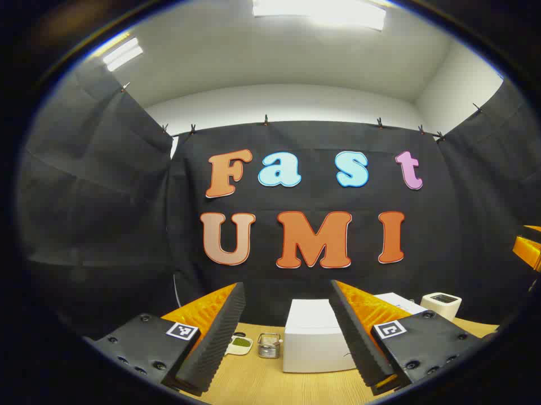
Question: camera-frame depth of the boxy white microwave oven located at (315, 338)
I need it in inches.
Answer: 11.9 in

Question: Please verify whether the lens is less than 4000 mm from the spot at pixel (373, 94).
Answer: yes

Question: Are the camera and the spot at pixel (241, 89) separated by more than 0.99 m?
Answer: yes

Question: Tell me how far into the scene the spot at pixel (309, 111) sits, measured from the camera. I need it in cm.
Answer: 191.3 cm

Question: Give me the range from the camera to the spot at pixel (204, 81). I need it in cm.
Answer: 186.9 cm

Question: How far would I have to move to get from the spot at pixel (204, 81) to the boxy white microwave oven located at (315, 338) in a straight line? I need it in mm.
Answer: 2984 mm

